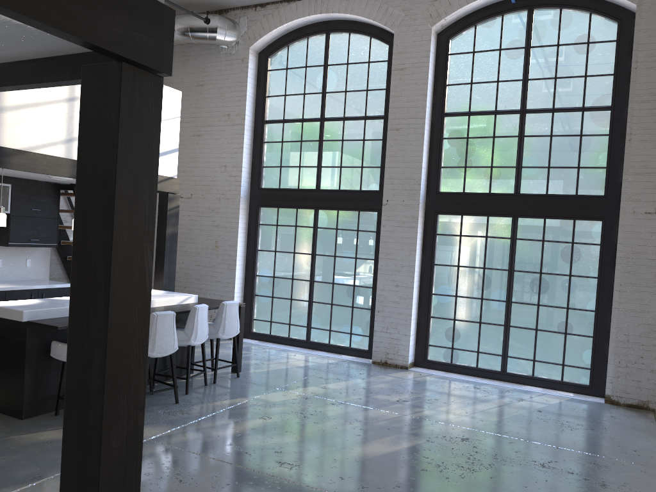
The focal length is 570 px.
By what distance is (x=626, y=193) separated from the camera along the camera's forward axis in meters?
6.72

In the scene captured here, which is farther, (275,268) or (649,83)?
(275,268)

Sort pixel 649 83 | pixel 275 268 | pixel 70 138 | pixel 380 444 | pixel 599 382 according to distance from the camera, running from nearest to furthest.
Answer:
pixel 380 444
pixel 70 138
pixel 649 83
pixel 599 382
pixel 275 268

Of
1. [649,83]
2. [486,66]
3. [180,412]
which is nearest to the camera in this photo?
[180,412]

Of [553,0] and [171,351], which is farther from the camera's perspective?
[553,0]

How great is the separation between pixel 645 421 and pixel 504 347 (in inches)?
74.7

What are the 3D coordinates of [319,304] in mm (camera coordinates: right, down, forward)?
(-136, 783, 8926)

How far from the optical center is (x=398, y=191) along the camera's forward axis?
801 centimetres

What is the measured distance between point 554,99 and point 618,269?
2.33m

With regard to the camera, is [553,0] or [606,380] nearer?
[606,380]

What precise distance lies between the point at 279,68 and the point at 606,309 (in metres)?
6.07

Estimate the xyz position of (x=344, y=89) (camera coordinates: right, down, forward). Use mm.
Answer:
(261, -2546, 8742)

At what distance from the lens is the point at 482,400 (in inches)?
259

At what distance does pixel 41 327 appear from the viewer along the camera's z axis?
16.6ft

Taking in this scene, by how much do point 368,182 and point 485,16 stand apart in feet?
9.07

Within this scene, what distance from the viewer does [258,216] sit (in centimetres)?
939

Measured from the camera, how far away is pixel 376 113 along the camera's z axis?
851cm

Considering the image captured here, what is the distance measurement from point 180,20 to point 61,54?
26.0ft

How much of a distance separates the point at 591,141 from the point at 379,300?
3.46m

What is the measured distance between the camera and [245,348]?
28.3ft

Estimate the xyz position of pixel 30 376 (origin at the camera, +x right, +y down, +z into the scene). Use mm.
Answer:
(-2611, 1067, 4984)

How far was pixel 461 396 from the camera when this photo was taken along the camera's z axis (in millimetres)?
6696

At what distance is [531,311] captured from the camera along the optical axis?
7.50 meters
